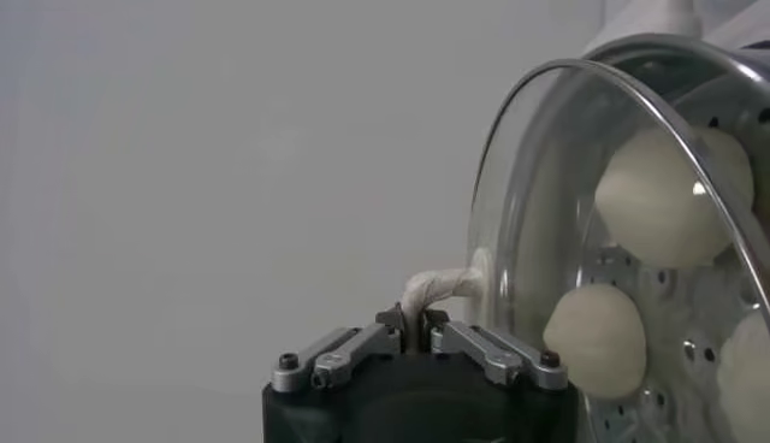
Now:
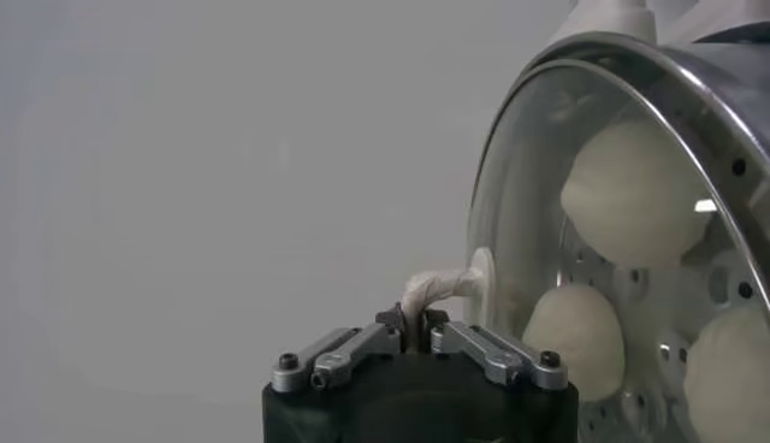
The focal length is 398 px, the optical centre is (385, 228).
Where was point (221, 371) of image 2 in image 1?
[235, 360]
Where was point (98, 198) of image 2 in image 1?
[121, 184]
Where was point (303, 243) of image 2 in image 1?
[320, 238]
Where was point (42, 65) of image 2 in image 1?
[74, 54]
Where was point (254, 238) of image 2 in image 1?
[272, 231]
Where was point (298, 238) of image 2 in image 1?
[315, 233]
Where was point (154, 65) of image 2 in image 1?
[182, 57]
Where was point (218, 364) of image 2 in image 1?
[232, 352]
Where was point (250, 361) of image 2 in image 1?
[263, 352]
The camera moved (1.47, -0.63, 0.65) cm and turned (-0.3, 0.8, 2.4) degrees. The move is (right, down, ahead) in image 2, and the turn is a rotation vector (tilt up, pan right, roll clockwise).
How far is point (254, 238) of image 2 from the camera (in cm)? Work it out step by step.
Same point in image 1: (272, 231)
Lens distortion: small
Corrected for the turn = (272, 231) rotated by (0.3, -0.8, -2.4) degrees = (266, 234)
Disparity in x = 266 - 254 = 12 px
Pixels from centre = 266 - 385 = -119 px
Depth = (focal length * move right - pixels from centre * move ahead) / disparity = (398 * 1.47 - (-119) * 0.65) / 12 = (585.06 - (-77.35)) / 12 = 662.41 / 12 = 55.2 cm
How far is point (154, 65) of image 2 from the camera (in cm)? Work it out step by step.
Same point in image 1: (182, 57)
Lens distortion: small
Corrected for the turn = (182, 57) rotated by (0.3, -0.8, -2.4) degrees = (167, 62)
Disparity in x = 167 - 154 = 13 px
Pixels from centre = 167 - 385 = -218 px
Depth = (focal length * move right - pixels from centre * move ahead) / disparity = (398 * 1.47 - (-218) * 0.65) / 13 = (585.06 - (-141.7)) / 13 = 726.76 / 13 = 55.9 cm
